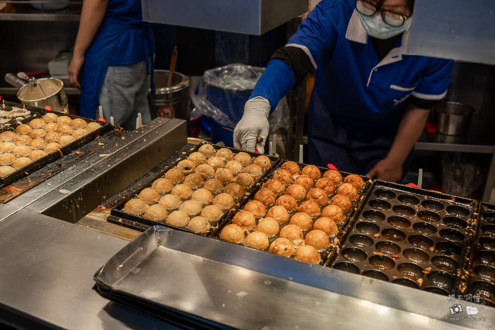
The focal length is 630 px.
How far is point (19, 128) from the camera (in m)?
1.969
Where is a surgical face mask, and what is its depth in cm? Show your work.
Location: (382, 26)
Edges: (361, 23), (408, 29)
Size in pixels = √((408 - 361)² + (29 - 23)²) = 47 px
Physical size ≈ 11.8 cm
Distance from the camera = focal length · physical size / size in pixels = 630 · 11.8 / 47 = 158.2 cm
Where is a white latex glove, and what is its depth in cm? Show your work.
Location: (253, 125)
Edges: (246, 150), (261, 96)
Size in pixels = √((261 - 246)² + (150 - 96)²) = 56 px
Physical size ≈ 16.5 cm
Distance from the camera = focal length · physical size / size in pixels = 630 · 16.5 / 56 = 185.6 cm
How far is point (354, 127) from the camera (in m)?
2.359
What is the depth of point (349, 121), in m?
2.329
